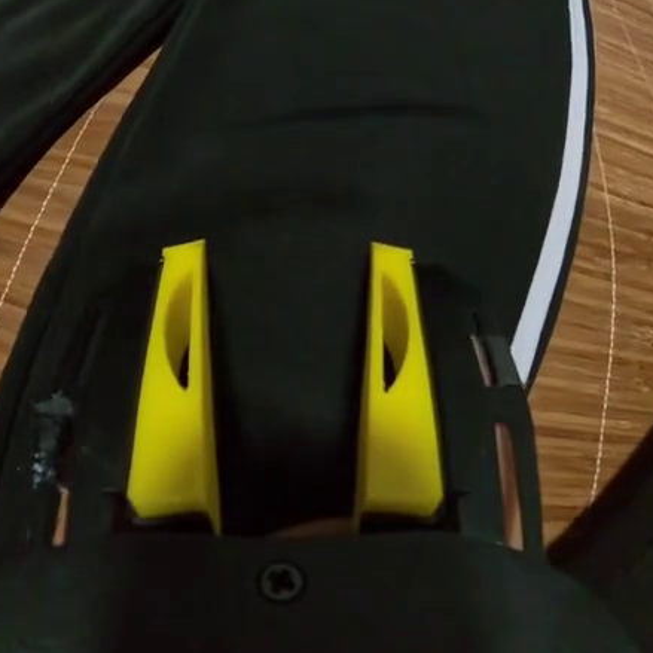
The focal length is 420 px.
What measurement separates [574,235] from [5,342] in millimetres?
389

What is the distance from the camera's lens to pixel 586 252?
26.6 cm

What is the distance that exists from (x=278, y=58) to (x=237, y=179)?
115 millimetres

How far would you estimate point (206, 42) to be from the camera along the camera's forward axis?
0.863ft

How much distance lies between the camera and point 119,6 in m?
0.269

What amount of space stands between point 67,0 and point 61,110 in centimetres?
14.9

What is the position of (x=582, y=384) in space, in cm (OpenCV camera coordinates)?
(16.8, 4.2, 24.8)

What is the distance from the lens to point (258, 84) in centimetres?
26.1

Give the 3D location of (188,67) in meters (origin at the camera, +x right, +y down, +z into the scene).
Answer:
(-0.101, -0.189, 0.257)

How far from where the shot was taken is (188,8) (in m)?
0.268

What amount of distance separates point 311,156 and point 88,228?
0.493ft

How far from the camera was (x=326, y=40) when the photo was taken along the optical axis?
27.6cm

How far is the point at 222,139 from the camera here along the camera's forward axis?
0.247 m

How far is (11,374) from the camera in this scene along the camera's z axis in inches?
8.22

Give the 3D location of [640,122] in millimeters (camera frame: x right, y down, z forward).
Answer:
(304, -178, 301)

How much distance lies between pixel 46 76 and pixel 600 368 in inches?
18.77

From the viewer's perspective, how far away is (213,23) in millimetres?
267

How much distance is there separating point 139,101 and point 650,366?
41.8 centimetres
